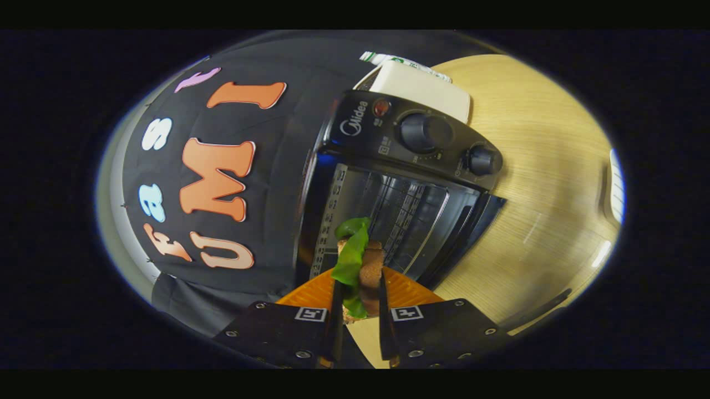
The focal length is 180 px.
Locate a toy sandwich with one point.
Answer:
[363,265]

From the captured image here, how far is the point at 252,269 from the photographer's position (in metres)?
0.673

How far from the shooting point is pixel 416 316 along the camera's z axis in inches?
2.60

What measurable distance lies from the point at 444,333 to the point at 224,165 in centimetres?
70.6

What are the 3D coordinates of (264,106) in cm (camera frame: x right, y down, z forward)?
(-31.2, -37.8, 44.3)

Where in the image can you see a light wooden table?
(543, 183)

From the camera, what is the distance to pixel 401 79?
0.164 m

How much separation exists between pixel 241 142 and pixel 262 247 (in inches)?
18.87

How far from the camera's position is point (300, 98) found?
0.461m

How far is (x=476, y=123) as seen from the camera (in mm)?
189

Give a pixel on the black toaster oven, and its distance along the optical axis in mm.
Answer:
(413, 144), 117 mm

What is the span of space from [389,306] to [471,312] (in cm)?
4.6

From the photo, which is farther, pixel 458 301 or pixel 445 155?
pixel 445 155

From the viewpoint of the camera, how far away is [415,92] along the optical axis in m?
0.176

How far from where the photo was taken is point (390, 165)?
0.412 feet

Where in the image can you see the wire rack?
(388,208)

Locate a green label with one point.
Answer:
(407, 62)

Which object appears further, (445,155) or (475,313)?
(445,155)

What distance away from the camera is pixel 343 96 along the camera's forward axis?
0.327ft

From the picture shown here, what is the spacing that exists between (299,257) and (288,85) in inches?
23.88

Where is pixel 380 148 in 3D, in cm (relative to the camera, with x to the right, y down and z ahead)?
(1.4, -4.5, 11.7)

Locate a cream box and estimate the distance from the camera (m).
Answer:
(422, 88), 0.173 m

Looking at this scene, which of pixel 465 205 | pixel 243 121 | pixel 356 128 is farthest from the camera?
pixel 243 121
